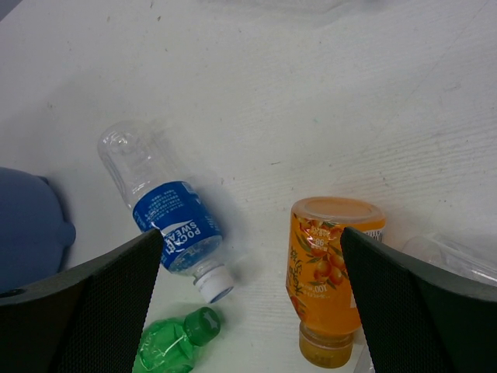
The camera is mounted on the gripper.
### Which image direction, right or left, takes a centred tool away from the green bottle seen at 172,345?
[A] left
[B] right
[B]

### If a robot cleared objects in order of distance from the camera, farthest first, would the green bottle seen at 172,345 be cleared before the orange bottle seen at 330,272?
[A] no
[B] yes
[B]

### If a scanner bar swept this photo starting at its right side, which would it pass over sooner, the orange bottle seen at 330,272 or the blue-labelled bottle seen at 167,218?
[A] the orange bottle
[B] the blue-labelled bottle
[A]

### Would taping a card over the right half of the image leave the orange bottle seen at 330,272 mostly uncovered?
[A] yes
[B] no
[B]

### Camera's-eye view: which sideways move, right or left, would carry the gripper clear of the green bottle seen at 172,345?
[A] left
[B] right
[B]

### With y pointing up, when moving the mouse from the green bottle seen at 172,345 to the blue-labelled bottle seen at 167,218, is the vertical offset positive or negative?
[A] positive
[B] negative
[A]

